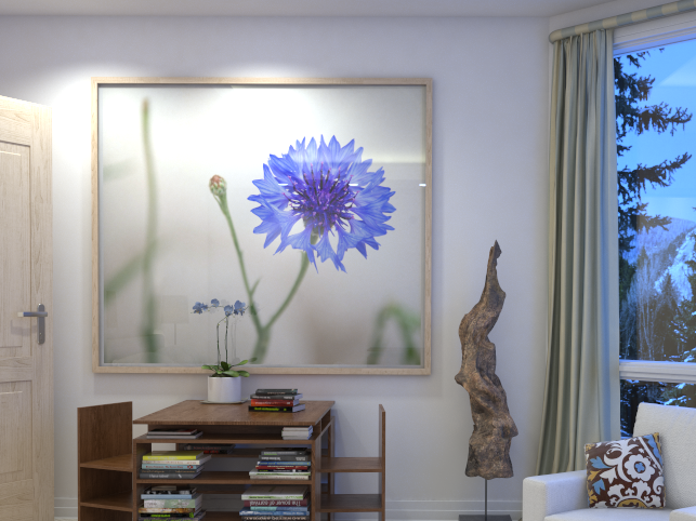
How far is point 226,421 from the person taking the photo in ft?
12.7

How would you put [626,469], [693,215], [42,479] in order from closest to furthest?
[626,469]
[693,215]
[42,479]

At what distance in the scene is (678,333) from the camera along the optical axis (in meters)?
4.25

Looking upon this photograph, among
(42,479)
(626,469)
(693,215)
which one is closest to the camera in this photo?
(626,469)

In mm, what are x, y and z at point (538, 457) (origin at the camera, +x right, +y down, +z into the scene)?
(932, 966, 4589)

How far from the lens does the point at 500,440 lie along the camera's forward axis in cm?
438

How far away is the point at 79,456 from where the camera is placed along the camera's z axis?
431 centimetres

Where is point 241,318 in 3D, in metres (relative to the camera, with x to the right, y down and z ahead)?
(-0.53, 0.29, 4.80)

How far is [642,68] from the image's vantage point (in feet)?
14.6

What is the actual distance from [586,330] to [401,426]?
1034 millimetres

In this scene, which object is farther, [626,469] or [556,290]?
[556,290]

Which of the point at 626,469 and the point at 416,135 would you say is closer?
the point at 626,469

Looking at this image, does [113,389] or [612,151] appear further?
[113,389]

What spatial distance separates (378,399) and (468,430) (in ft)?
1.56

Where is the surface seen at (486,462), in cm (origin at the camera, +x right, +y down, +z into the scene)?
(65, 94, 439)

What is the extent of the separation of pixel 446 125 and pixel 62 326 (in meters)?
2.16

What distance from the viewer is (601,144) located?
4433 mm

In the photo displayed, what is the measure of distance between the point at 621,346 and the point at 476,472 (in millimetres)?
915

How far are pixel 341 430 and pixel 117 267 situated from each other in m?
1.38

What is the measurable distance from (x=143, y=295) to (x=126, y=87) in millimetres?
1034

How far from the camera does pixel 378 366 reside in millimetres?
4741

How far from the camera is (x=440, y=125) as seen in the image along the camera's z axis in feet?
15.7

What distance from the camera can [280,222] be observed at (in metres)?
4.81
